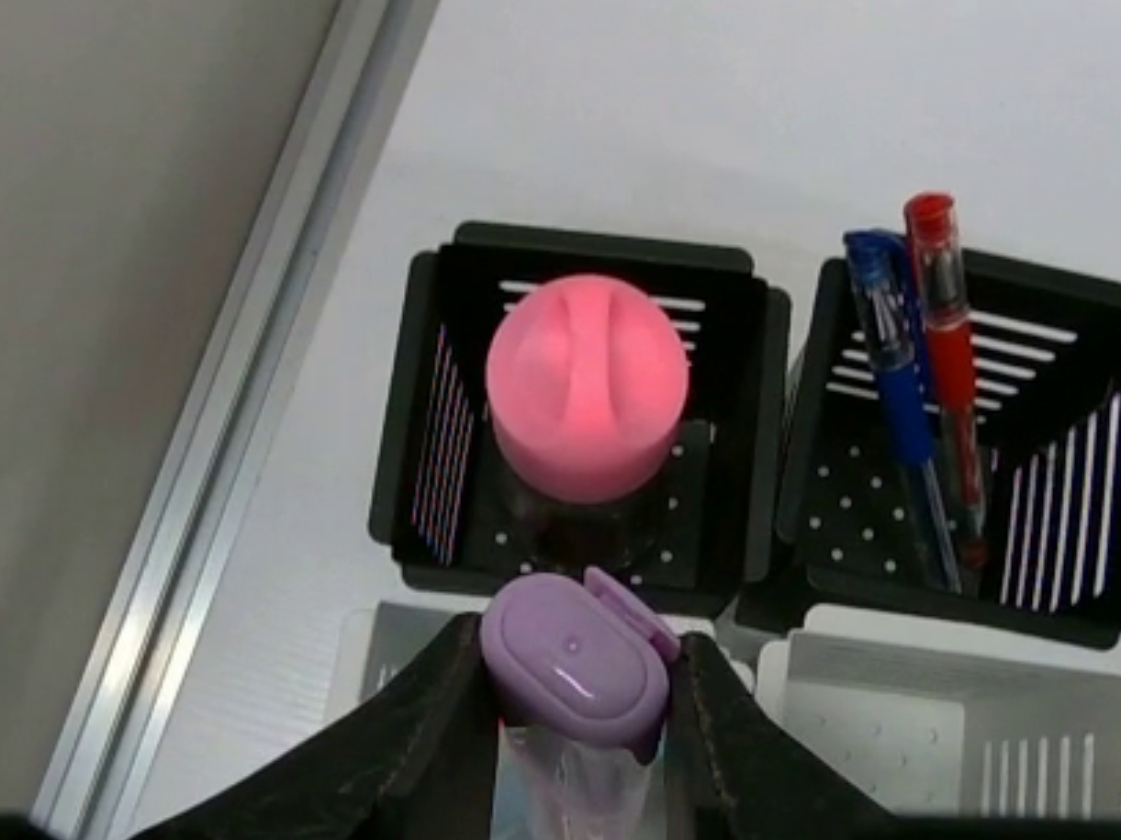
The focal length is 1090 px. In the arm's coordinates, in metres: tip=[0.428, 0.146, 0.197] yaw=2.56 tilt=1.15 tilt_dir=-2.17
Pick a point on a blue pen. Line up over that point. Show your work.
Blue pen: at (874, 252)
Spot straight below the gripper: (581, 651)
Offset right in the picture ≈ 0.062 m
Offset up in the picture ≈ 0.100 m
Picture right, in the arm's axes = (cos(yaw), sin(yaw)) = (cos(2.56), sin(2.56)) = (-0.836, 0.549)
Picture up, in the arm's axes = (-sin(yaw), cos(yaw)) = (-0.549, -0.836)
Move = offset right × picture right + offset up × picture up = 0.062 × (-0.836, 0.549) + 0.100 × (-0.549, -0.836) = (-0.107, -0.050) m
New position = tip + move = (0.428, 0.146) + (-0.107, -0.050) = (0.321, 0.096) m
Length of the move = √((-0.107)² + (-0.050)²) = 0.118 m
Lined up before the move (within 0.02 m)? 0.118 ≥ 0.02, so no
